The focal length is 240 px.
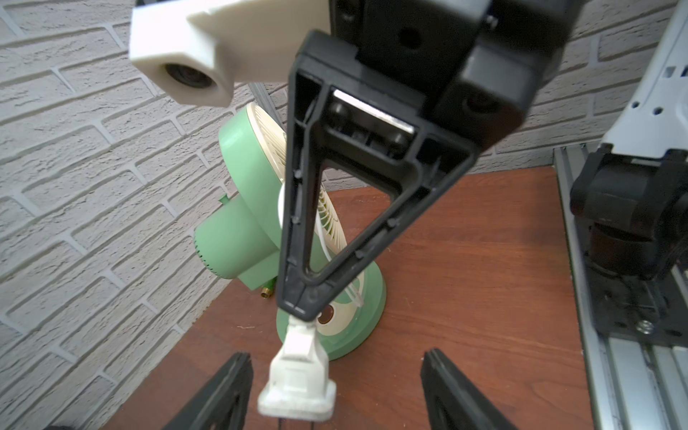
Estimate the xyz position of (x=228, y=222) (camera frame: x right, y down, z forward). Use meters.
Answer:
(-0.143, 0.004, 0.311)

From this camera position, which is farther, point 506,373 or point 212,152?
point 212,152

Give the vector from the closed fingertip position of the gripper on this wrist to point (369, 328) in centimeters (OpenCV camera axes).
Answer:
(4.5, 10.2, 26.7)

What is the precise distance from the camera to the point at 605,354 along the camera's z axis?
25.1cm

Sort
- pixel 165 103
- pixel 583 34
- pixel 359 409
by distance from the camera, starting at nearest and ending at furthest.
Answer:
pixel 359 409
pixel 583 34
pixel 165 103

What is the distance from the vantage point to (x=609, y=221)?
22.5 centimetres

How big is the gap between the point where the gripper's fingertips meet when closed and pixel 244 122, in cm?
22.2

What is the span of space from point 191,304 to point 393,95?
678 mm

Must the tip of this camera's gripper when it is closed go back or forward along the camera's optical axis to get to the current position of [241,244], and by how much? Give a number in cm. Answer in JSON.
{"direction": "forward", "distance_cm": 21.5}

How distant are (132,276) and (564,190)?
0.842 metres

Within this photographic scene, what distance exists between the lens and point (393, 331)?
0.352 meters

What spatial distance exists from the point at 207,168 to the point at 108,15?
31.9 centimetres

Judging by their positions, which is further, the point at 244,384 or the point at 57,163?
the point at 57,163

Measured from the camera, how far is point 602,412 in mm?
223

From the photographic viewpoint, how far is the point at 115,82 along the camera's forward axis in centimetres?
48.5

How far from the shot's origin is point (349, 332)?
14.06 inches

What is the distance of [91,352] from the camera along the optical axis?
1.505 ft

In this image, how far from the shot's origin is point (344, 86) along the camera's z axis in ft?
0.271

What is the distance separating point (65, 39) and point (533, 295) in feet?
2.825

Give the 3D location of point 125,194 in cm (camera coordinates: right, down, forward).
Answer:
(-44.3, -4.8, 49.7)

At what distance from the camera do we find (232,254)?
1.030 ft

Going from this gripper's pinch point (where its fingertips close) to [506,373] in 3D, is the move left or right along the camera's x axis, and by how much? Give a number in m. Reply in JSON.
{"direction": "right", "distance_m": 0.188}

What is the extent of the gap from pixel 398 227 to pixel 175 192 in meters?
0.630

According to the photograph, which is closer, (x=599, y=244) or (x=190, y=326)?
(x=599, y=244)

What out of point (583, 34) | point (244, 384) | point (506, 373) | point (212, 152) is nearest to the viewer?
point (244, 384)

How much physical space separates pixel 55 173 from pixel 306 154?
598 mm

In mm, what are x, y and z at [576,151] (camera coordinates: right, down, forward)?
(464, -125, 470)
